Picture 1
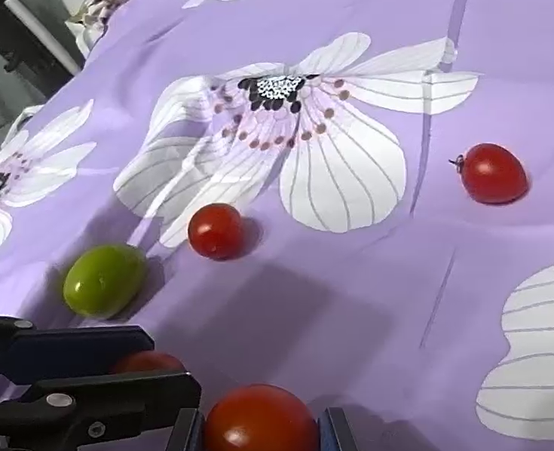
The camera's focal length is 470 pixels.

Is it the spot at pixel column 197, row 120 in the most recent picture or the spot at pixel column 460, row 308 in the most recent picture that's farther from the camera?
spot at pixel column 197, row 120 in the most recent picture
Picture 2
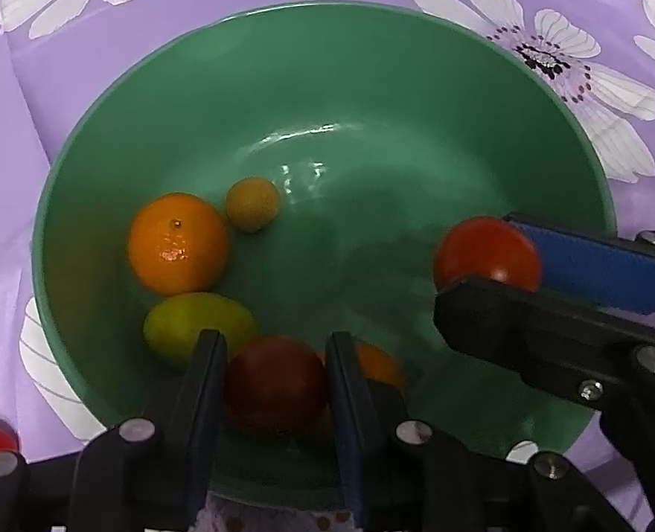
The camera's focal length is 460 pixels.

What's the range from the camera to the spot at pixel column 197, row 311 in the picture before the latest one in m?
0.205
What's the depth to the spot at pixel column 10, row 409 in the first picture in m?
0.088
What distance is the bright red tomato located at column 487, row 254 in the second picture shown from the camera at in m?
0.099
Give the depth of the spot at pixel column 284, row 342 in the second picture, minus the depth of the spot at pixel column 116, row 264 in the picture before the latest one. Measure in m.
-0.094
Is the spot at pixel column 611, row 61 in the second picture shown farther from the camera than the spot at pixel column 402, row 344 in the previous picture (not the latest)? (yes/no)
yes
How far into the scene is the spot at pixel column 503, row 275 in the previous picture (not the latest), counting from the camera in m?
0.170
